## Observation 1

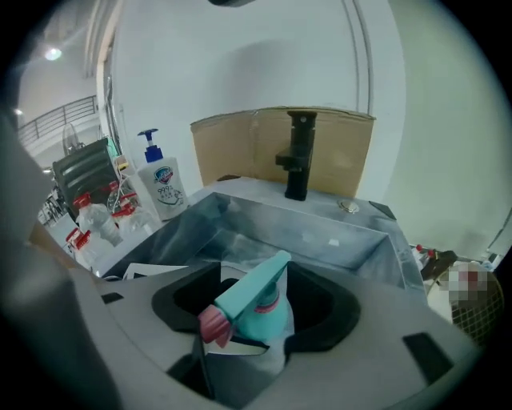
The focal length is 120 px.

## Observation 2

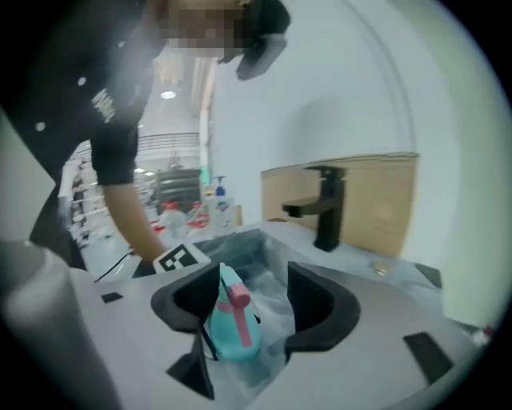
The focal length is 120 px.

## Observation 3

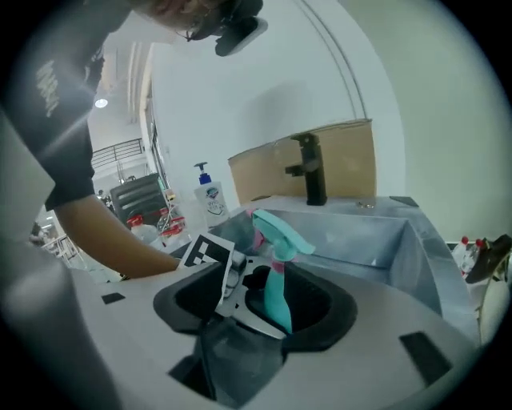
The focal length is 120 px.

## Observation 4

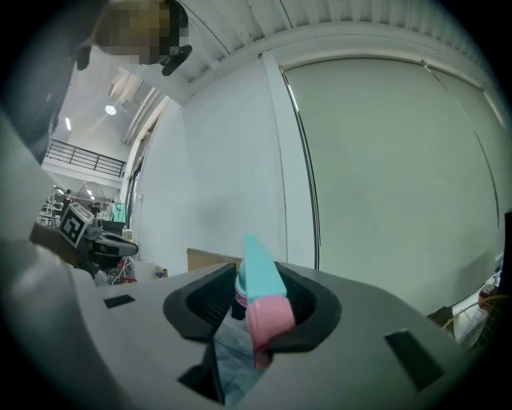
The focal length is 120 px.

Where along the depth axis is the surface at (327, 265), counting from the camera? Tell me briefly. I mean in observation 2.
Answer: The camera depth at the surface at (327, 265) is 18.1 cm.
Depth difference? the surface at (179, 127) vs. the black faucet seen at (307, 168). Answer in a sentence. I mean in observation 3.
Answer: The depth of the surface at (179, 127) exceeds that of the black faucet seen at (307, 168) by 72.4 cm.
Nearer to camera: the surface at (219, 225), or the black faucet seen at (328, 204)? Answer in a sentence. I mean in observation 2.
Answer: Comparing the surface at (219, 225) with the black faucet seen at (328, 204), the nearer to the camera is the black faucet seen at (328, 204).
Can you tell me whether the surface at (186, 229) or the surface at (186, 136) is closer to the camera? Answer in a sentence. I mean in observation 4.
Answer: Between the surface at (186, 229) and the surface at (186, 136), the one more in the foreground is the surface at (186, 229).
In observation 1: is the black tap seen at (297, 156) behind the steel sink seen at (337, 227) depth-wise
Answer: No
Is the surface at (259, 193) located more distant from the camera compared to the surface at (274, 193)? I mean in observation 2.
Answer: Yes
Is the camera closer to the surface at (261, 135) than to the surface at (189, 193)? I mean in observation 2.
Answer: Yes
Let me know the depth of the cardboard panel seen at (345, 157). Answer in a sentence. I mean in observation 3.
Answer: From where the picture was taken, the cardboard panel seen at (345, 157) is about 27.7 cm away.
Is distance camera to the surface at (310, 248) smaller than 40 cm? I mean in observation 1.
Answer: Yes
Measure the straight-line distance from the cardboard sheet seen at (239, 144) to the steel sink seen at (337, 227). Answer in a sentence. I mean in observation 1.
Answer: From the cardboard sheet seen at (239, 144) to the steel sink seen at (337, 227) it is 35.5 cm.
